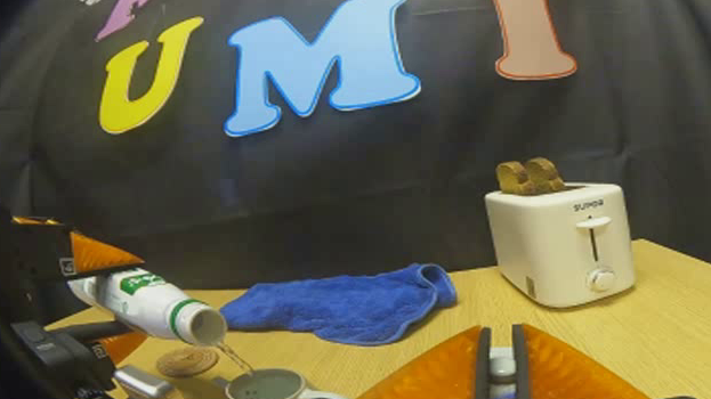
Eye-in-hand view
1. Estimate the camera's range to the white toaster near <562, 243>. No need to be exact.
~0.32 meters.
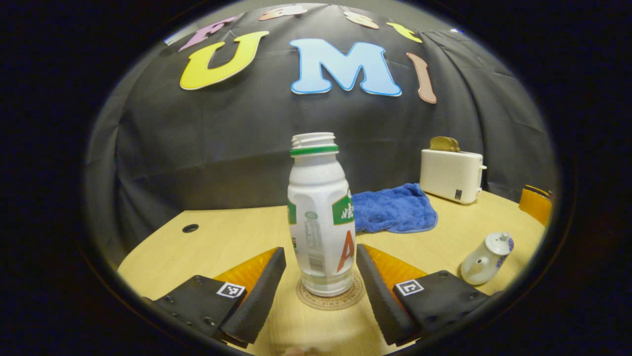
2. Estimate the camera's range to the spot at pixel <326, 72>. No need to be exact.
~0.36 meters.
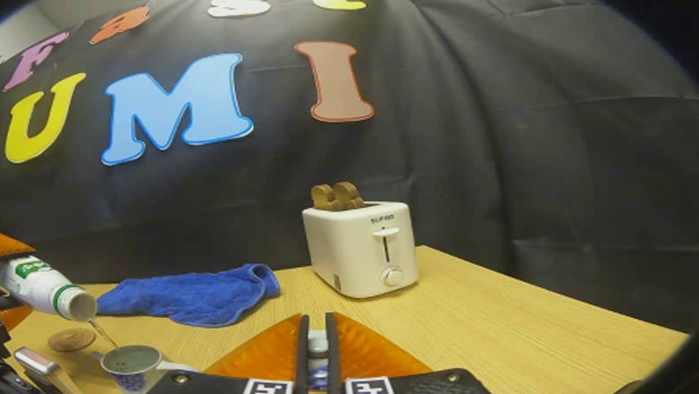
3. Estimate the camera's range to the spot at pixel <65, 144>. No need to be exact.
~0.41 meters.
